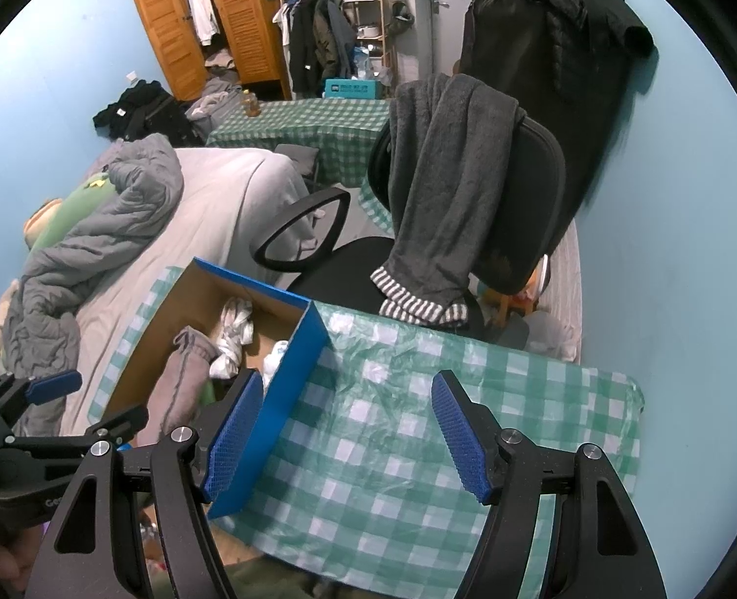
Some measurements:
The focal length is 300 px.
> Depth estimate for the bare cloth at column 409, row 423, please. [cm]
38.1
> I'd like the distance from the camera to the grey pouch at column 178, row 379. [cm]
34.3
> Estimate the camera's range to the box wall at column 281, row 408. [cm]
36.0
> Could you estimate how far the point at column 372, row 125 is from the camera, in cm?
135.4
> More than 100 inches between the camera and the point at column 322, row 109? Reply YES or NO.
NO.
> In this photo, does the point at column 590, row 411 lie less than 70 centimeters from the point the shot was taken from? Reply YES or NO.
YES.
